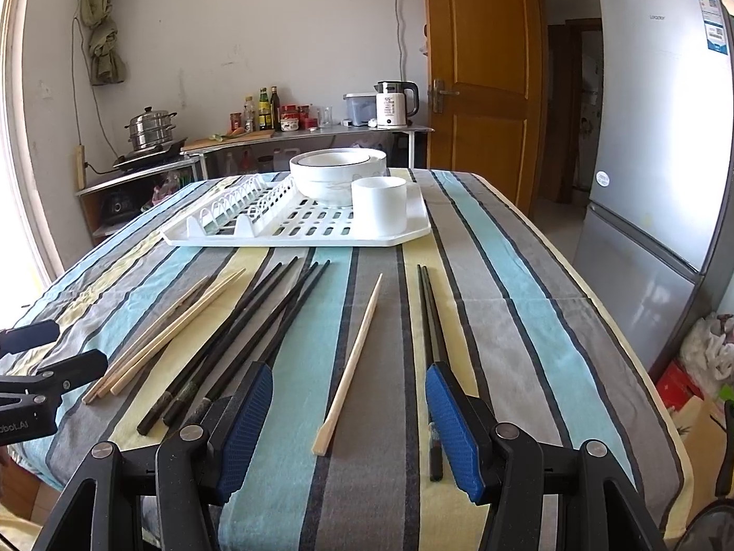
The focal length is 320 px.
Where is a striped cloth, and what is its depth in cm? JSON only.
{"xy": [359, 518], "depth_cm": 13.5}
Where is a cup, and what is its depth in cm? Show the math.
Position in the image: (380, 199)
Edge pixels: (353, 207), (406, 207)
Apparent span = 406 - 353 = 53 px
Actual span: about 6.4 cm
Distance from the camera = focal length * actual span / apparent span = 320 * 6.4 / 53 = 38.6 cm
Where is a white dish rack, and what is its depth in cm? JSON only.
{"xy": [260, 218], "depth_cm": 43.1}
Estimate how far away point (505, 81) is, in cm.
137.4
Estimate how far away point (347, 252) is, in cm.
37.6
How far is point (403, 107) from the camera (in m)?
1.345
